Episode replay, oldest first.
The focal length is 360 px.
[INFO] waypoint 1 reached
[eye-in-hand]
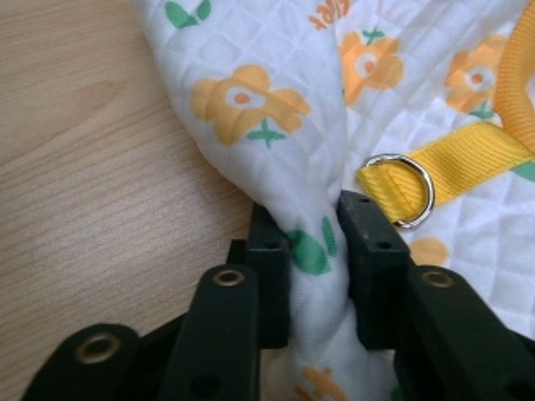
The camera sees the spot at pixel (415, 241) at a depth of 103 mm.
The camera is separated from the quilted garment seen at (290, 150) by 80 mm.
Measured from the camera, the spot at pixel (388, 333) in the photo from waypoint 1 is 74 mm away.
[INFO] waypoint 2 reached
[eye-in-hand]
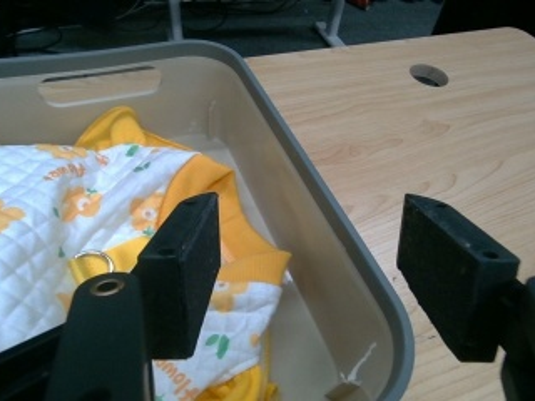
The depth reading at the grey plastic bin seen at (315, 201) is 200 mm.
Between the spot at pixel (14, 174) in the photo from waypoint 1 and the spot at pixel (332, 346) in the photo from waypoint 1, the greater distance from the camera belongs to the spot at pixel (14, 174) in the photo from waypoint 1.
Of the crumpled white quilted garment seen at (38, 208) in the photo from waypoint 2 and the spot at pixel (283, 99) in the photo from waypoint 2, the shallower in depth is the crumpled white quilted garment seen at (38, 208) in the photo from waypoint 2.
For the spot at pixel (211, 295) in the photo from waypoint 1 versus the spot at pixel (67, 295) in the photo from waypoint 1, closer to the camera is the spot at pixel (211, 295) in the photo from waypoint 1.
